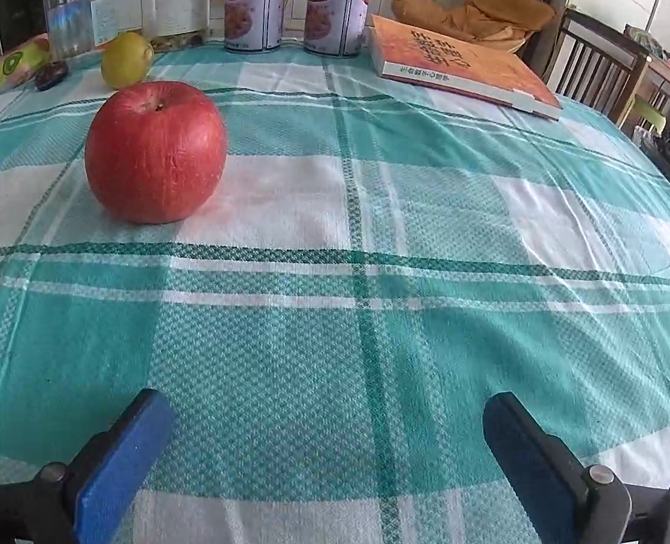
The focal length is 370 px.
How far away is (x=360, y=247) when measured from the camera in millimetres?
161

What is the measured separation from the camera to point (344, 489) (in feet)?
0.321

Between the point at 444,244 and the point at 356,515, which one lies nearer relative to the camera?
the point at 356,515

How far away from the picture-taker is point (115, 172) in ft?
0.398

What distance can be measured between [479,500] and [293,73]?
32.9 cm

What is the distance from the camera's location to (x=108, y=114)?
0.393ft

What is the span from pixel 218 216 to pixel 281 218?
2.9 cm

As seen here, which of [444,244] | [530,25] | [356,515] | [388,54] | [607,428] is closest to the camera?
[356,515]

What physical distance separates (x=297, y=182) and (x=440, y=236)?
0.252 feet

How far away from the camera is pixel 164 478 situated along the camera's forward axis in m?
0.091

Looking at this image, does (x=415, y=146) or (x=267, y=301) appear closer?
(x=267, y=301)

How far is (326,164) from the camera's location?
20.0 cm

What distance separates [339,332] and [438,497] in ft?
0.224

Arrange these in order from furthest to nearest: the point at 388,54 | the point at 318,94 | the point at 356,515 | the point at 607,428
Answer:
the point at 388,54
the point at 318,94
the point at 607,428
the point at 356,515

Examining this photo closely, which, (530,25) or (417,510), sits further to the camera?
(530,25)

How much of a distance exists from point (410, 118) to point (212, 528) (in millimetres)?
271

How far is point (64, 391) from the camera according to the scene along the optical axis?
101 mm

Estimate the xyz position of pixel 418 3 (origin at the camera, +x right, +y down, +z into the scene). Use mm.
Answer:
(431, -1363, 1474)

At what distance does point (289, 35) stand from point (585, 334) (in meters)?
0.411

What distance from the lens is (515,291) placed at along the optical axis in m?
0.158

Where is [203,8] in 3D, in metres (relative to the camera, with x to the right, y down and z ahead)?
(-0.144, -0.297, 0.316)

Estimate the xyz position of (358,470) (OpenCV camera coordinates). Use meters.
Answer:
(0.008, 0.061, 0.102)

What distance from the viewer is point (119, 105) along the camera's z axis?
0.122 m
